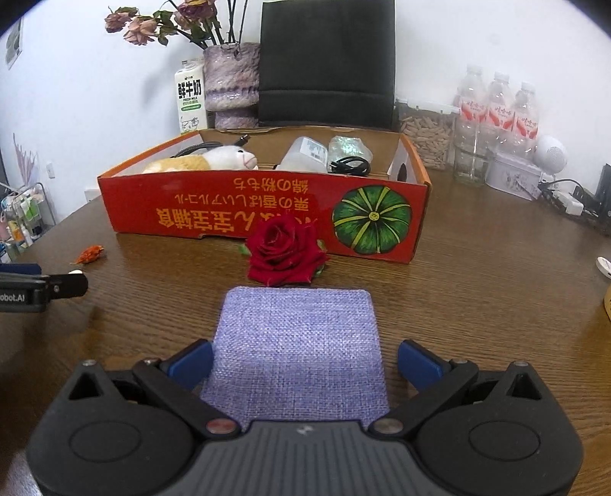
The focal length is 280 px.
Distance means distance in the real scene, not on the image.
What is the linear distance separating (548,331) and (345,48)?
0.500m

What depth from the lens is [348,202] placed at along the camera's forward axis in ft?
0.678

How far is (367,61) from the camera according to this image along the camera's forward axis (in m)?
0.406

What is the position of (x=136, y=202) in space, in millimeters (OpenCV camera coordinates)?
(-171, -50, 251)

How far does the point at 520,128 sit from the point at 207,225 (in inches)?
22.98

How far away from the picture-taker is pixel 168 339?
162 mm

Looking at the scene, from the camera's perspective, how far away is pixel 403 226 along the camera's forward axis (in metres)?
0.207

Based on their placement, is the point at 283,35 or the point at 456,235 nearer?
the point at 456,235

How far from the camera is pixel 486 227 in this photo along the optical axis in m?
0.292

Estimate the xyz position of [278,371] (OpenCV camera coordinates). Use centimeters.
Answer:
(-1.5, 6.6, 14.2)

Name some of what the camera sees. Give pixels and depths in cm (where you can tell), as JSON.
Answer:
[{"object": "clear plastic bottle", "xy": [306, 154]}, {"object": "coiled black cable", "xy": [351, 166]}, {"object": "plush toy", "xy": [206, 160], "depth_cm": 28.4}, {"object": "red cardboard box", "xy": [229, 214], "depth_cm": 23.6}, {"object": "folded lavender cloth", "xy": [296, 344], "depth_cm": 15.7}]

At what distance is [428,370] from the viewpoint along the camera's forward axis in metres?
0.097

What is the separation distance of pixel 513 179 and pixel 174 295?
0.536 meters

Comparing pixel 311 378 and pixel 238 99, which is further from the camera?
pixel 238 99

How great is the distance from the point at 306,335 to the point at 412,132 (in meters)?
0.434

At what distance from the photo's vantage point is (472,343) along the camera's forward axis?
15.5cm

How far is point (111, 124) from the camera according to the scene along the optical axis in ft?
2.555

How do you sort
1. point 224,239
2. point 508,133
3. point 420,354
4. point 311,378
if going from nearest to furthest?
point 420,354, point 311,378, point 224,239, point 508,133
